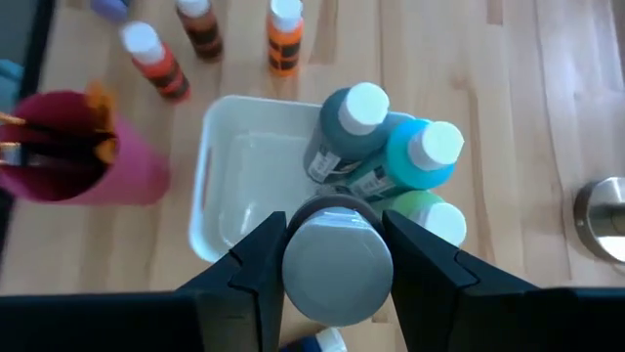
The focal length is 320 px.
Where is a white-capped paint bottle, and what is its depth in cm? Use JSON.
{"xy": [337, 269], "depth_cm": 8.1}
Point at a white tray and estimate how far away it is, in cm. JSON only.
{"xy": [245, 166], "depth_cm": 33.9}
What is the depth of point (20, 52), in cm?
33.9
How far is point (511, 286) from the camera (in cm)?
6.0
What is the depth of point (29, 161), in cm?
20.8
